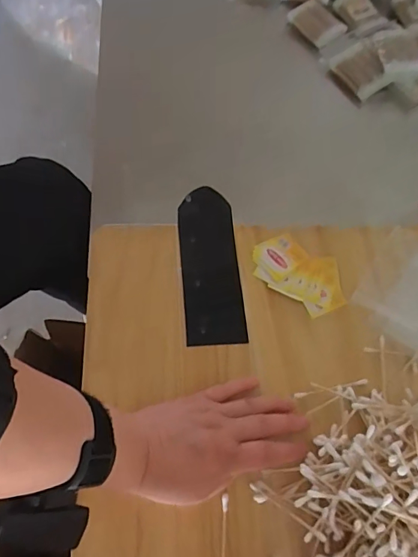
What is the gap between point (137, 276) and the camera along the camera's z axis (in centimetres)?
45.4

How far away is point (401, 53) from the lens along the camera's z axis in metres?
0.62

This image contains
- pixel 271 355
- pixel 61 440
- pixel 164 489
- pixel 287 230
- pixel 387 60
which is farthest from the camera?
pixel 387 60

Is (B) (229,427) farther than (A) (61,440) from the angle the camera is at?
Yes

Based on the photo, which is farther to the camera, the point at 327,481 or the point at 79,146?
the point at 79,146

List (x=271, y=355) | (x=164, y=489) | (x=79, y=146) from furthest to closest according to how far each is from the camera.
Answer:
(x=79, y=146) > (x=271, y=355) > (x=164, y=489)

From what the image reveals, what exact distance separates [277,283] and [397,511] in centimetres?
22.0

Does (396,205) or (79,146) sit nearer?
(396,205)

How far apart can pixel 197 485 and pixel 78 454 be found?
118mm

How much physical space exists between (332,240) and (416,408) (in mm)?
193

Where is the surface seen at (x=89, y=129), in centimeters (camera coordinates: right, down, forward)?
(-29.2, -36.3, 105.7)

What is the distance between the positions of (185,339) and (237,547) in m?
0.18

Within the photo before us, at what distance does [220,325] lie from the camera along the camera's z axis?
44.5 cm

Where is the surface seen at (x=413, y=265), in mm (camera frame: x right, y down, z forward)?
(214, -14, 471)

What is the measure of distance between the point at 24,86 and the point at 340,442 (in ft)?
4.27

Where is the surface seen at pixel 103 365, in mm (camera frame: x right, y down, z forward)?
(-101, 83, 420)

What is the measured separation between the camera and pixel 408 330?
448mm

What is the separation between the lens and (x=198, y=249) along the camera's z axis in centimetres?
47.8

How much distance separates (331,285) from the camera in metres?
0.47

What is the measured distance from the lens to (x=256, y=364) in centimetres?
43.5

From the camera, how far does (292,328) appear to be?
44.9 cm

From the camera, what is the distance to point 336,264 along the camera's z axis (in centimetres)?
47.8

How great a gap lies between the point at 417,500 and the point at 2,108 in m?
1.54
